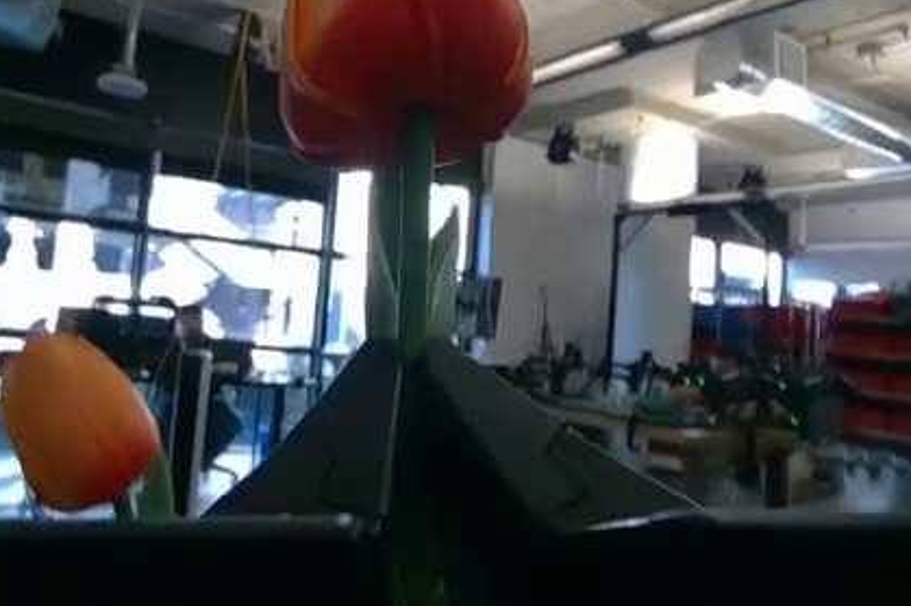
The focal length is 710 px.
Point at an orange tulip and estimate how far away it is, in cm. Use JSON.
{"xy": [405, 22], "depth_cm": 10.1}
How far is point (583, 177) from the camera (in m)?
4.77
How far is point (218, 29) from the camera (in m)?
4.19
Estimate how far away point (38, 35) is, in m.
3.80
